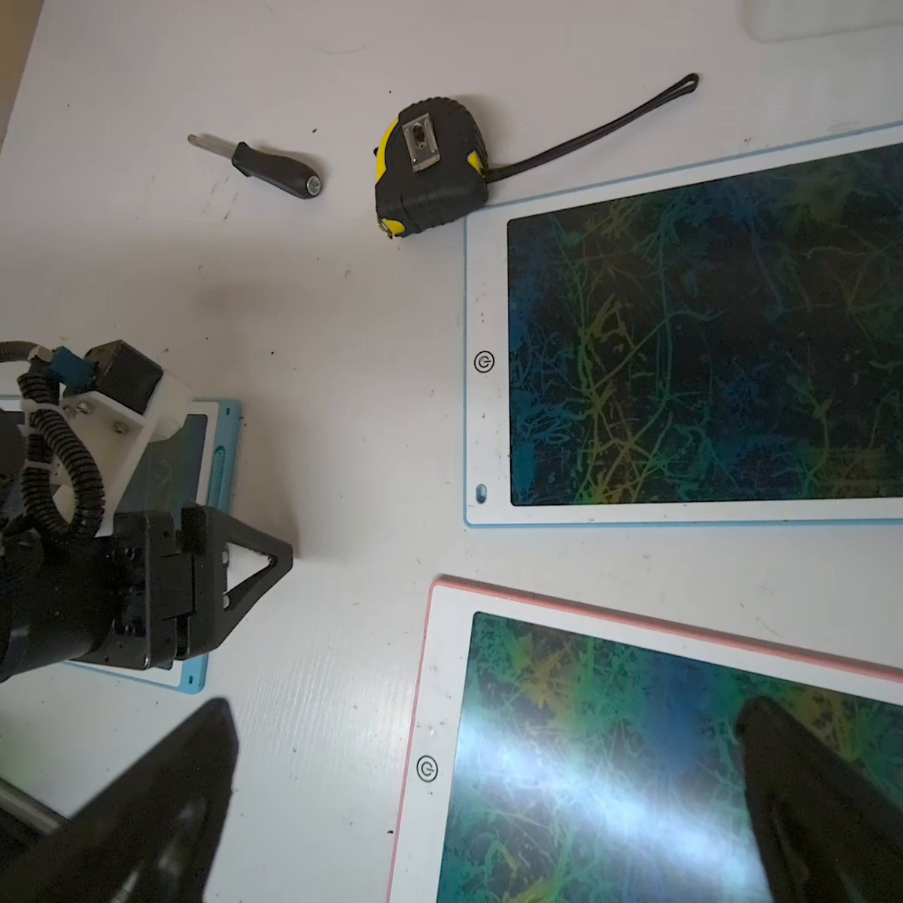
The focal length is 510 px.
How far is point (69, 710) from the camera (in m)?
0.366
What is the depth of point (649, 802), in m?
0.245
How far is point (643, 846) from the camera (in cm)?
24.3
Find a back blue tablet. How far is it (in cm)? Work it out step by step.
Position in the image: (755, 320)
Opposite edges: (775, 149), (778, 522)
Span in the image = √((778 − 775)² + (522 − 149)²) = 373 px
True span ≈ 18.8 cm
Depth = focal length × true span ÷ span in the image = 510 × 18.8 ÷ 373 = 25.7 cm
